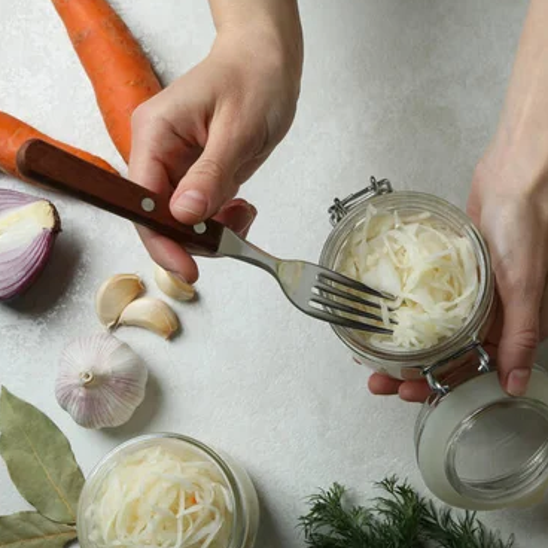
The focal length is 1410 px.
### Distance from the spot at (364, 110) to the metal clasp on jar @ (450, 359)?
233 mm.

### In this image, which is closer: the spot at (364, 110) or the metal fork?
The metal fork.

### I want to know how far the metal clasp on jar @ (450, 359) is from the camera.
712 mm.

